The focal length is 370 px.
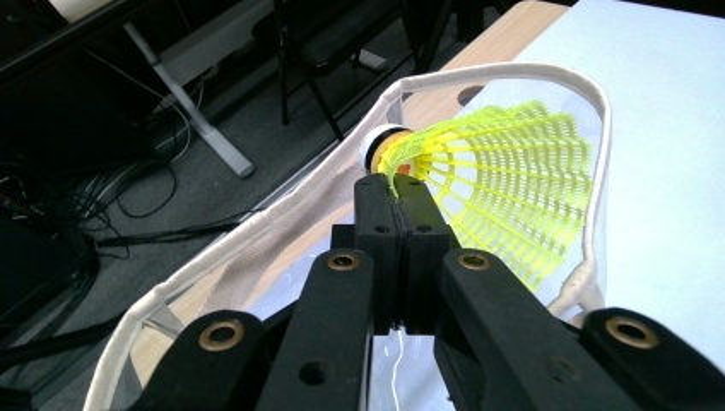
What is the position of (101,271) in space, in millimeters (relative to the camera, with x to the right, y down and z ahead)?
(-960, 247, 1362)

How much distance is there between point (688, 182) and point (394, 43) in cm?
155.7

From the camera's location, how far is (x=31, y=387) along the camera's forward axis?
3.749ft

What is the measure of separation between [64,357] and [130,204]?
610 millimetres

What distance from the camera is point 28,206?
1414mm

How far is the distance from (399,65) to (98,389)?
156.8 cm

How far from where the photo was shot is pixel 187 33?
1.479 m

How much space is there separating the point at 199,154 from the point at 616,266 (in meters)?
1.620

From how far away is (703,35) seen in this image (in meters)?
0.470

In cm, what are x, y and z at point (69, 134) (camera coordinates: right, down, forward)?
(-108.4, -26.2, 136.5)

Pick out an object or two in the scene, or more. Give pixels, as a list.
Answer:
- yellow shuttlecock (503, 194)

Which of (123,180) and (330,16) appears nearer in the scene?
(330,16)

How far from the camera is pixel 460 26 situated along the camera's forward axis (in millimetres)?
1543

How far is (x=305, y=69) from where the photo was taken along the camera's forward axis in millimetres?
1106

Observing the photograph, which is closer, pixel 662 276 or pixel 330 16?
pixel 662 276

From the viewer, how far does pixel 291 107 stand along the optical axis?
5.442 feet

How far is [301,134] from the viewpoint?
5.030 ft

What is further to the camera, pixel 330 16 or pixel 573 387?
pixel 330 16
